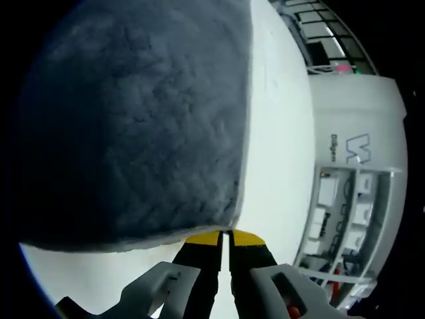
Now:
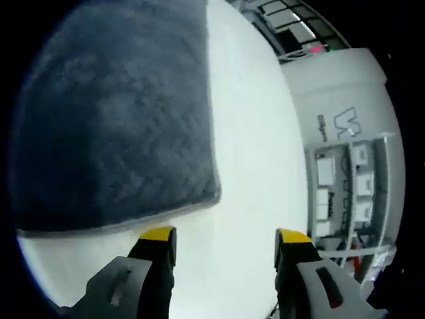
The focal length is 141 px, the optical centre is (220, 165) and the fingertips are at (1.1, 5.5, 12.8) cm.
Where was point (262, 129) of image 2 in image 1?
[286, 141]
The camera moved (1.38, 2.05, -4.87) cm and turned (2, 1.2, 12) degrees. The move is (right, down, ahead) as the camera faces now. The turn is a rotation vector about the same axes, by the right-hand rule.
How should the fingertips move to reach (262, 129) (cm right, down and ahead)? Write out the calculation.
In image 1: (286, 141)
Lens distortion: too large to triangulate
Depth by eye ≈ 29.8 cm
Right of the camera ≈ 9.3 cm
Down from the camera ≈ -8.2 cm
From the fingertips = (right, down, depth) - fingertips = (9.3, -8.2, 29.8) - (1.1, 5.5, 12.8) = (8.2, -13.7, 17.0) cm
Would closing now pinch that exact spot? no
